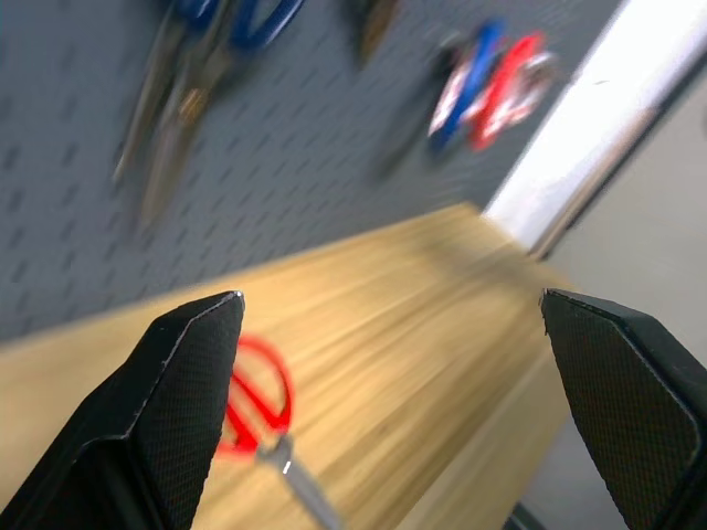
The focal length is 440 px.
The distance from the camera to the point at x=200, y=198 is 29.4 cm.
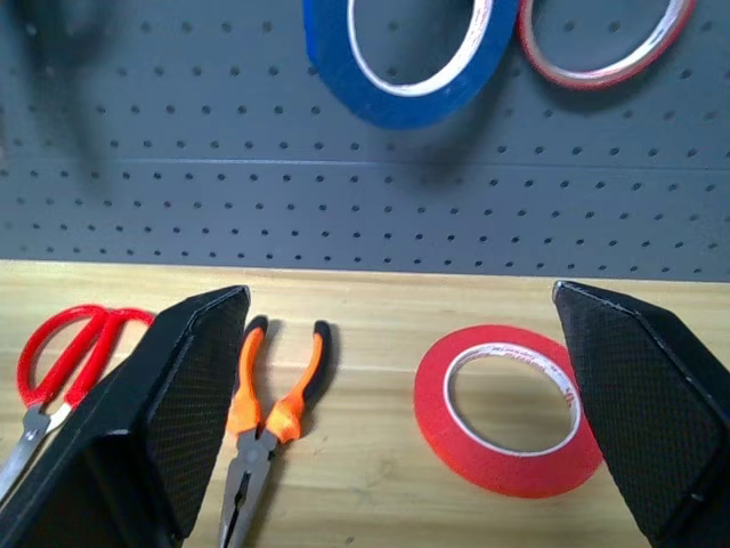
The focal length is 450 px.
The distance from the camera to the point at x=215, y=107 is 28.9 cm.
